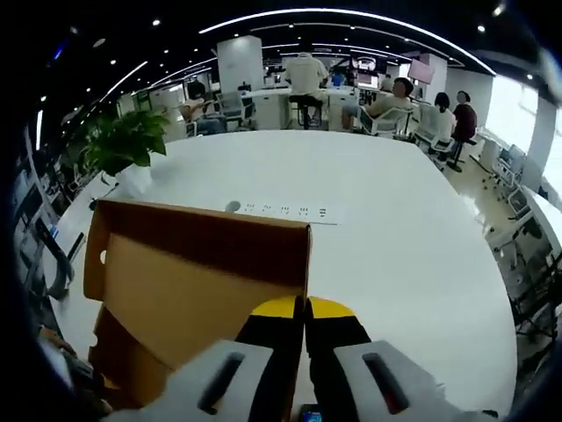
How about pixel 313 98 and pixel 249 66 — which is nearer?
pixel 313 98

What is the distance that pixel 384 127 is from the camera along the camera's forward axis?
6.363ft

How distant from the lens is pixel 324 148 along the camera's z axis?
674 millimetres

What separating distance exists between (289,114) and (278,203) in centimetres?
295.1

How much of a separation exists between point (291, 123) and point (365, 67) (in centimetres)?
167.1

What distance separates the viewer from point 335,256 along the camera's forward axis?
12.80 inches

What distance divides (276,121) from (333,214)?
2.788 meters

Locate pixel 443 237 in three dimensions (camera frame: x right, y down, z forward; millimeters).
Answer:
(353, 56, 336)

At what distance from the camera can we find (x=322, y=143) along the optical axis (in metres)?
0.712

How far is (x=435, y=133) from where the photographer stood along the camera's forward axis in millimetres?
1836

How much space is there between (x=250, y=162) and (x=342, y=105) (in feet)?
7.909

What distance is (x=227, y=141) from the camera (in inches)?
31.25

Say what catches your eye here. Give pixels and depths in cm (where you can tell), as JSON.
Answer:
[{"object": "white power strip", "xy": [281, 211], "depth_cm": 41.5}, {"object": "potted plant", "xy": [124, 141]}, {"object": "lid", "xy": [193, 282]}, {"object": "white table", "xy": [395, 229], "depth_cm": 36.5}]

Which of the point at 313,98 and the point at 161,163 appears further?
the point at 313,98

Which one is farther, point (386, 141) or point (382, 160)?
point (386, 141)

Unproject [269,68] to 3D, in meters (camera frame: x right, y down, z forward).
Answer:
(-0.755, -4.124, 3.977)

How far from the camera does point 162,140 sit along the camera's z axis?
19.36 inches

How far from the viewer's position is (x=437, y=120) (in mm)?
1718
